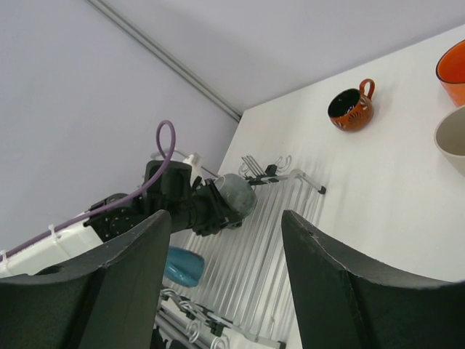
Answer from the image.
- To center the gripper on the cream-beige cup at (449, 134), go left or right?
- My answer: right.
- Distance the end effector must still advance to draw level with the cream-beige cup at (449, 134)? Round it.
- About 19 cm.
